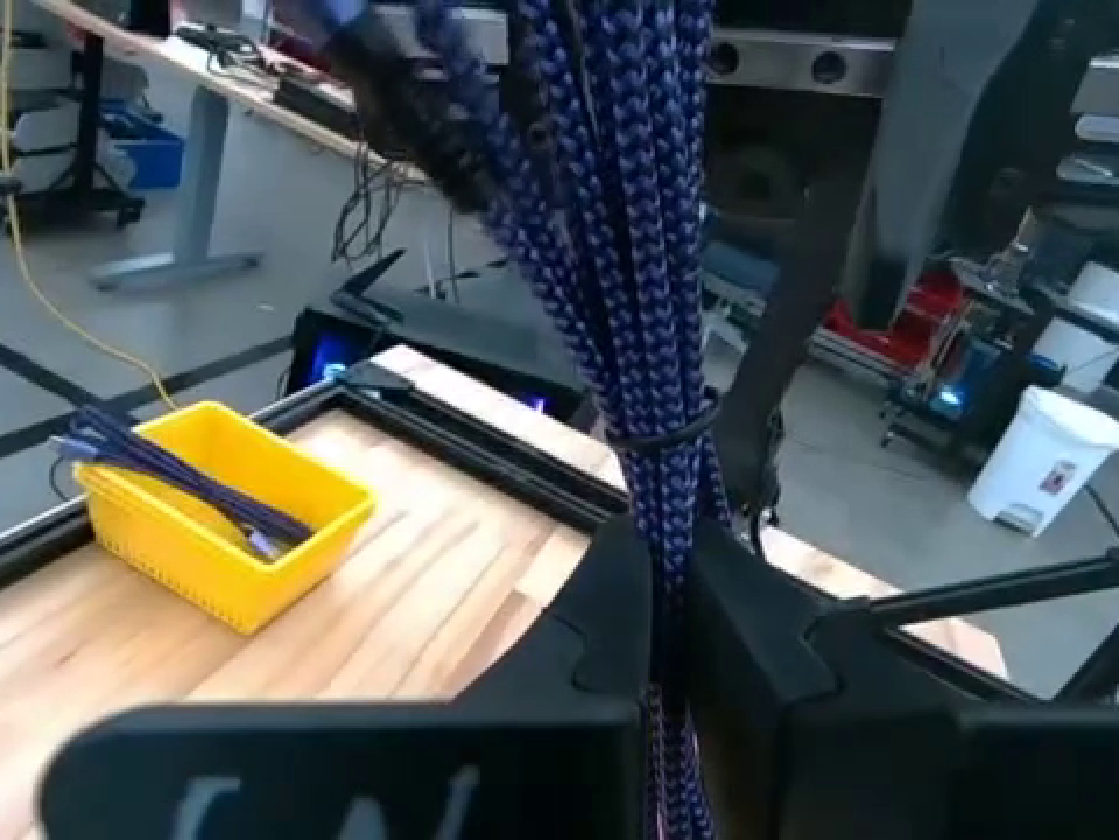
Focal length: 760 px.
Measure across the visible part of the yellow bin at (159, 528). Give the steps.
Real size ≈ 12.3 cm
Edge pixels: (165, 583), (261, 428)
Size in pixels = √((261 - 165)² + (583 - 428)²) = 182 px
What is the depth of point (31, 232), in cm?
259.2
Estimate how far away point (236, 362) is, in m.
2.37
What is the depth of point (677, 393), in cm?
9.2
